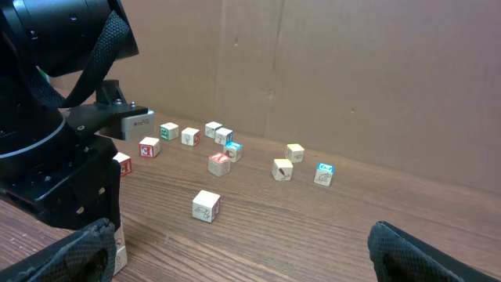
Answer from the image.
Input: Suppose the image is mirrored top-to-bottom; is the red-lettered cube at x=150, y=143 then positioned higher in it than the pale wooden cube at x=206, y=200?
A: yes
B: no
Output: B
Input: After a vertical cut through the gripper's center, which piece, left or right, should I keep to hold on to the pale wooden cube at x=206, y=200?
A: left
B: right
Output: A
